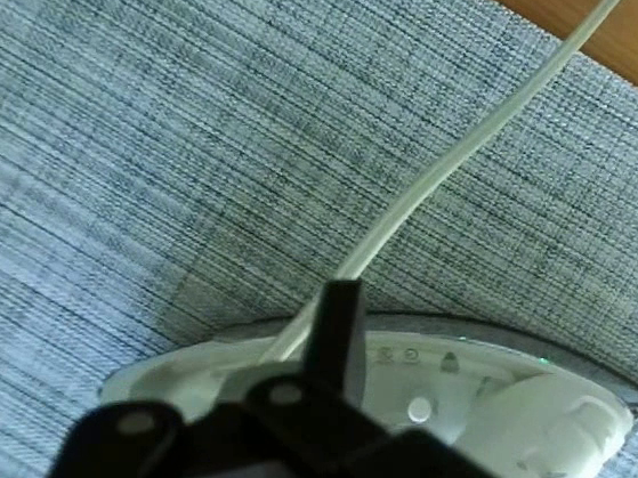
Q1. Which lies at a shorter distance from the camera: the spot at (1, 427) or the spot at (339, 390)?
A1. Closer: the spot at (339, 390)

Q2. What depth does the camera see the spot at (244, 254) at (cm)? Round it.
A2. Approximately 42 cm.

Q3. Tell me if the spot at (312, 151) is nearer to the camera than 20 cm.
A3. No.

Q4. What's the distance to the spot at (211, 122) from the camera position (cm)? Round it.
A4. About 42 cm from the camera.

